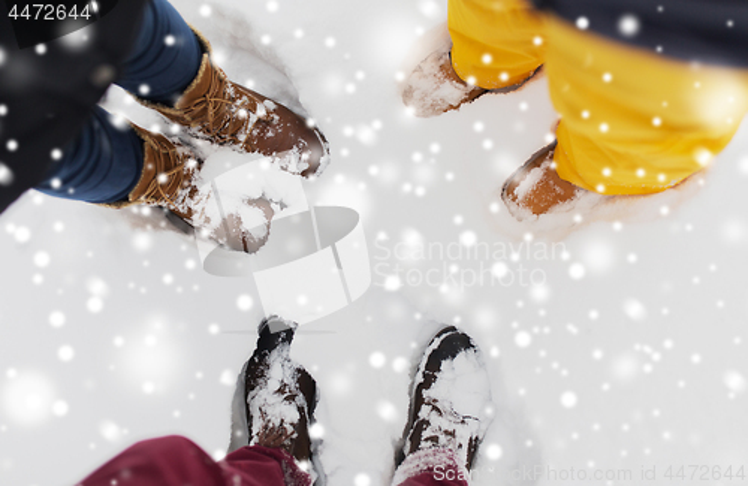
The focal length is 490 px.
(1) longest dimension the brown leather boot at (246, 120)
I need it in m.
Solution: About 0.270 m.
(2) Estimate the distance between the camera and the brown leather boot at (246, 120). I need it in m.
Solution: About 0.676 m.
